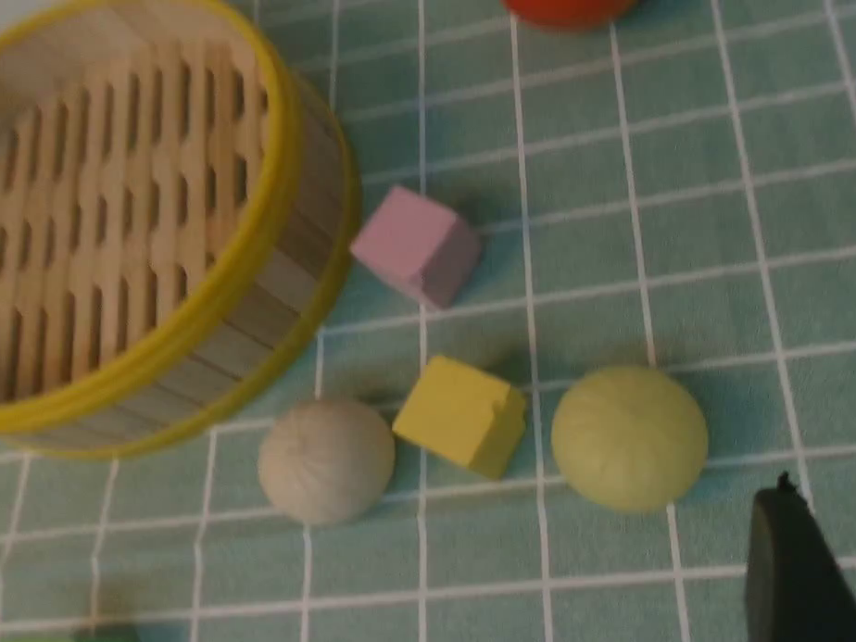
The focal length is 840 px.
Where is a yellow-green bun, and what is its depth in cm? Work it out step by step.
Pixel: (630, 422)
Edges: (551, 439), (707, 439)
Span in the image = 707 - 551 = 156 px
Actual span ≈ 5.4 cm
Distance = focal length × actual span / span in the image = 840 × 5.4 / 156 = 29.1 cm
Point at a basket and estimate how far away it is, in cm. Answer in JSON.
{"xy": [148, 191], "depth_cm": 39.2}
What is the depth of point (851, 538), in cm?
28.5
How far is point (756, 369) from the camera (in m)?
0.315
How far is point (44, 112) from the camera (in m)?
0.430
